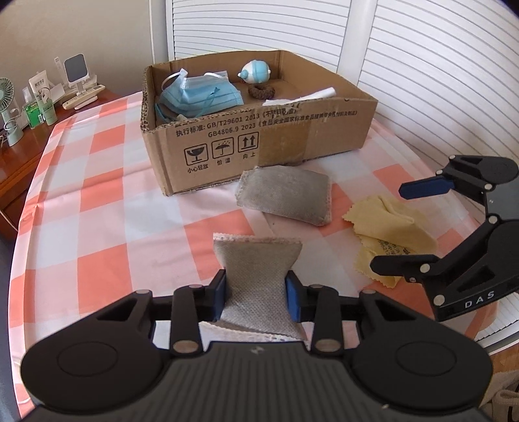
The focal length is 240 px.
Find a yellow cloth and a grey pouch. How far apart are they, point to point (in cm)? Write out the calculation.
Yellow cloth: at (388, 227), depth ~ 19.4 cm
Grey pouch: at (298, 194), depth ~ 22.1 cm
Difference across the image ~ 8.5 cm
Depth difference = 22.1 - 19.4 = 2.7 cm
Total distance = sqrt(difference across the image**2 + depth difference**2) = sqrt(8.5**2 + 2.7**2) = 8.9 cm
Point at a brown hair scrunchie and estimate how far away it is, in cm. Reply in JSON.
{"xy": [258, 91], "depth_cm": 33.3}
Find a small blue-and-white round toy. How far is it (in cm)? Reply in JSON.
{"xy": [255, 72], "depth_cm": 35.4}
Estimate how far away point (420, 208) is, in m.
0.236
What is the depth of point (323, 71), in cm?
30.3
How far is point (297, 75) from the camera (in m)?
0.368
